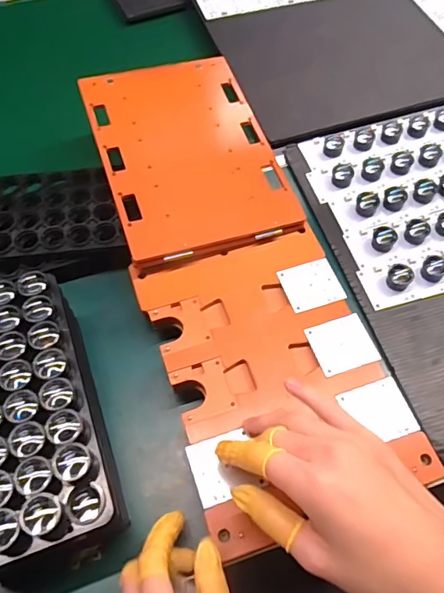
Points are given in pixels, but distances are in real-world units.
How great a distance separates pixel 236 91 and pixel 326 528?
430 mm

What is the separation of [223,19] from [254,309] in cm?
45.4

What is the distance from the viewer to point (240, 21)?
0.673m

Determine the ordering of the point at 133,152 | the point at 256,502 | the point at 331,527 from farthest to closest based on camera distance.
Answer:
the point at 133,152 > the point at 256,502 > the point at 331,527

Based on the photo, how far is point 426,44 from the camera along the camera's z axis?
2.146ft

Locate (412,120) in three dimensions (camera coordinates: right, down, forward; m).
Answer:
(0.212, -0.195, 0.555)

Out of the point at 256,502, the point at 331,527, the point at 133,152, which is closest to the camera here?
the point at 331,527

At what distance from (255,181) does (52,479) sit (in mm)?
308

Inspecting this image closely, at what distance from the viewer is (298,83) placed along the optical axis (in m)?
0.706

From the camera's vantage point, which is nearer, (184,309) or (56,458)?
(56,458)

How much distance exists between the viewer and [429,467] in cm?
34.7

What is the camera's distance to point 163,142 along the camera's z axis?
48.1cm

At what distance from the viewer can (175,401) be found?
16.40 inches

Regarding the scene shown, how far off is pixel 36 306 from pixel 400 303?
1.016 ft

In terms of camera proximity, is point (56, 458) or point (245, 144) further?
point (245, 144)

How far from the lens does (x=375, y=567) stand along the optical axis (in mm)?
254

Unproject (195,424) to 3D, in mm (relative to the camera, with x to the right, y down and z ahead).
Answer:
(-20, 95, 364)

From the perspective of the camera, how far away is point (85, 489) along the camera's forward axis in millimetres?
307

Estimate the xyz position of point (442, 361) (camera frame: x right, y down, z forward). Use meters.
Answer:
(0.188, 0.055, 0.419)

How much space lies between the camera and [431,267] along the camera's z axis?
0.450 metres

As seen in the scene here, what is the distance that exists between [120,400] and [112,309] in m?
0.085

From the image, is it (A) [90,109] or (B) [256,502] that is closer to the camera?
(B) [256,502]

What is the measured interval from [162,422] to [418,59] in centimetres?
58.0
